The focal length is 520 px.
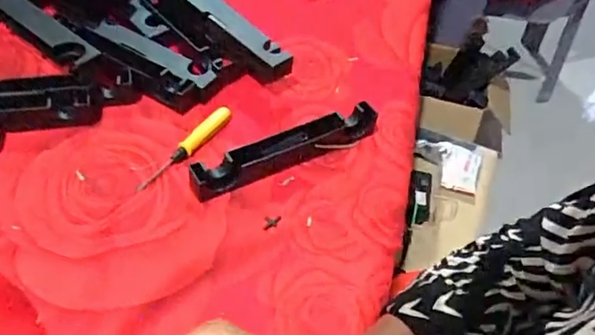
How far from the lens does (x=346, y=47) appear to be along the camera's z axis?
655 millimetres

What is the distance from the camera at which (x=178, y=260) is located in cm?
41.4

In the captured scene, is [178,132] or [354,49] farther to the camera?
[354,49]

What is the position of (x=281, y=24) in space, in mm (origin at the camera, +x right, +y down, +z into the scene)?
(-20, -174, 636)

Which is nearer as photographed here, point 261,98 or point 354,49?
point 261,98

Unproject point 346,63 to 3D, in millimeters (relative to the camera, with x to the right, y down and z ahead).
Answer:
(59, -126, 640)

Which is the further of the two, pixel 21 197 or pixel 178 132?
pixel 178 132

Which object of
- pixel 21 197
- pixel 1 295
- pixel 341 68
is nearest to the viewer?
pixel 1 295

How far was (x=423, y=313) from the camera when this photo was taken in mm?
338

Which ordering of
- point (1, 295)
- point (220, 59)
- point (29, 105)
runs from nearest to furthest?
point (1, 295)
point (29, 105)
point (220, 59)

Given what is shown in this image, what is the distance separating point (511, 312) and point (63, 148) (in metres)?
0.401

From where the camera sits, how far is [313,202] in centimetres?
48.9

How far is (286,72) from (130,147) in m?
0.180

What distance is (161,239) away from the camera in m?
0.429

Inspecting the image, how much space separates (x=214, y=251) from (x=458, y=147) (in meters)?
0.677

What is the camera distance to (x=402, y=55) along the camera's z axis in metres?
0.675

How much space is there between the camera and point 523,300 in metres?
0.350

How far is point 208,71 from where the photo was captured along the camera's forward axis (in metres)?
0.555

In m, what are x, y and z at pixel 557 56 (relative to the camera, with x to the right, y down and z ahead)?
(0.702, -0.300, 1.431)

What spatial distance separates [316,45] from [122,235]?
1.112 feet

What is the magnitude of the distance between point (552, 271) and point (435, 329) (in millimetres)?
80

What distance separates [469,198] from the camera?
0.930 metres

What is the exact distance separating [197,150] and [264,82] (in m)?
0.115
